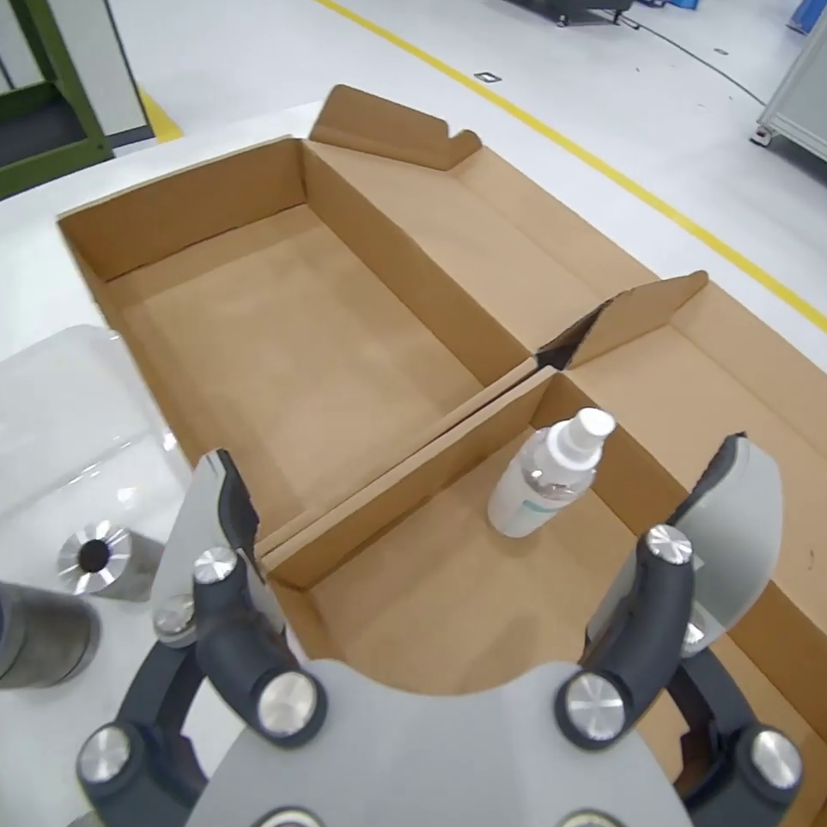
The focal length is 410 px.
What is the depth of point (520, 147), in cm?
174.1
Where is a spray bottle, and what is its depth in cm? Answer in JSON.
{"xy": [545, 479], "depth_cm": 20.1}
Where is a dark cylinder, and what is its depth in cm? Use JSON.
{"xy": [6, 642], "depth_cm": 17.5}
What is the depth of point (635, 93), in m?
2.279
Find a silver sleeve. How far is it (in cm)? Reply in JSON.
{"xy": [100, 559], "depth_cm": 21.5}
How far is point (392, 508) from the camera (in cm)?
25.6
